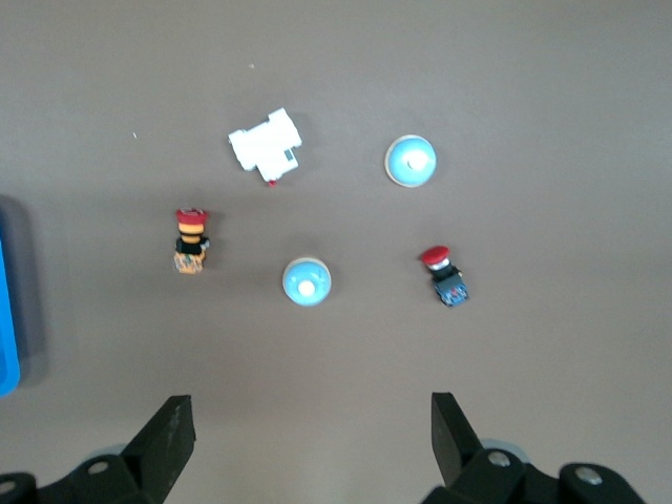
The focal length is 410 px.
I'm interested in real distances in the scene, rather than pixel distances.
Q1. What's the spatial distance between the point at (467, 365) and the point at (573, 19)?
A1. ~18.8 inches.

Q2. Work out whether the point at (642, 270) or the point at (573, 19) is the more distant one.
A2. The point at (642, 270).

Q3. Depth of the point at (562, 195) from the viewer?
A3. ~21.6 inches.

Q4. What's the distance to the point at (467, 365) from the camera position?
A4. ~23.4 inches.

